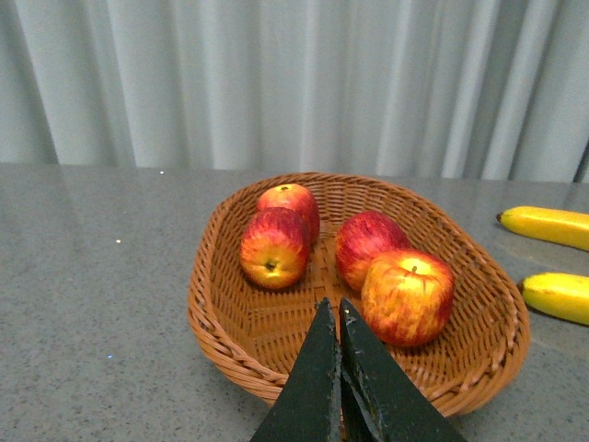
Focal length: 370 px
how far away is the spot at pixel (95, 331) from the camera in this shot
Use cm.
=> ~31.0 centimeters
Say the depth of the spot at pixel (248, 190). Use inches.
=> ~16.8 inches
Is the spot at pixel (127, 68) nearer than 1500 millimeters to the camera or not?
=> Yes
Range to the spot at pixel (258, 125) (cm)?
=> ~67.9 centimeters
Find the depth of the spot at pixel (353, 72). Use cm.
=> ~63.2 centimeters
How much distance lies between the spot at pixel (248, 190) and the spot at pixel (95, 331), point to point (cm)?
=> ~21.1 centimeters
